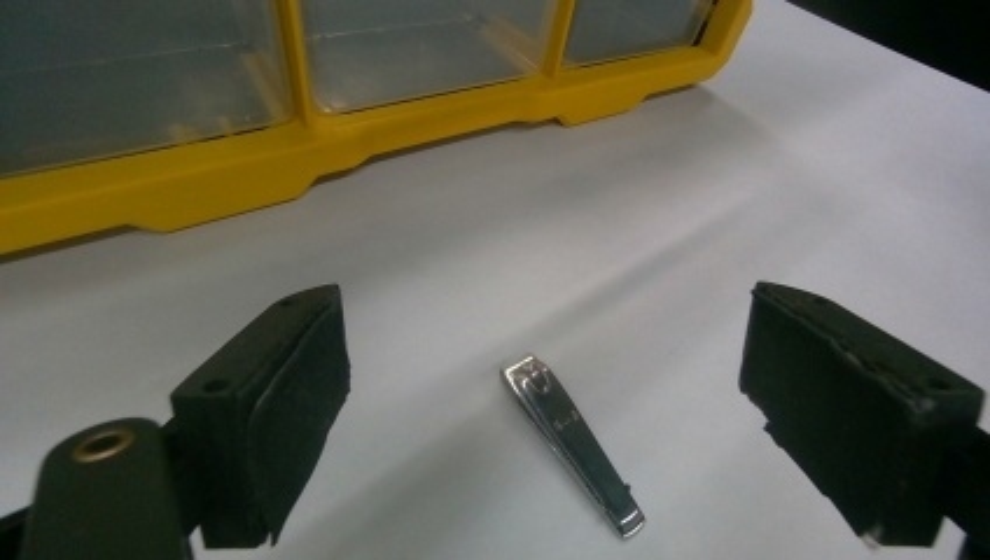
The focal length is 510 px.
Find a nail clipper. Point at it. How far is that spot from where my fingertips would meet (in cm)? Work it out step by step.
Where the fingertips would meet: at (538, 313), depth ≈ 11.4 cm
Nail clipper: at (570, 446), depth ≈ 14.6 cm
Ahead = object depth - fingertip depth = 14.6 - 11.4 = 3.2 cm
Right of the fingertips ≈ 1.2 cm
Down from the fingertips ≈ 4.1 cm
Distance = sqrt(ahead^2 + right^2 + down^2) = sqrt(3.2^2 + 1.2^2 + 4.1^2) = 5.3 cm
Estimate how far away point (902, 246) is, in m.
0.247
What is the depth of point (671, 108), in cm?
30.2
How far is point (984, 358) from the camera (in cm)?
20.4
